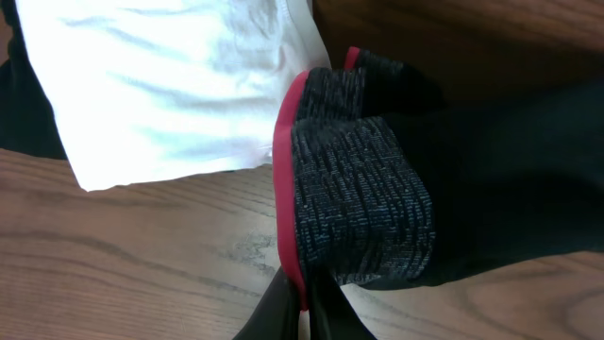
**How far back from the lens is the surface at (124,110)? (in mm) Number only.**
191

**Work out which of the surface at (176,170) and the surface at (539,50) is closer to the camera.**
surface at (176,170)

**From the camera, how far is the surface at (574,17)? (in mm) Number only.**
255

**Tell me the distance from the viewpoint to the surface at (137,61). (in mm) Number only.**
191

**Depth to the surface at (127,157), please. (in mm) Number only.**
197

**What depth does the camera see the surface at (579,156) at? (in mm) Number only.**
217

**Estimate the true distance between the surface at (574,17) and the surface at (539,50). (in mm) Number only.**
37

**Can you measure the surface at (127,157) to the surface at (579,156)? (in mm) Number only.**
312

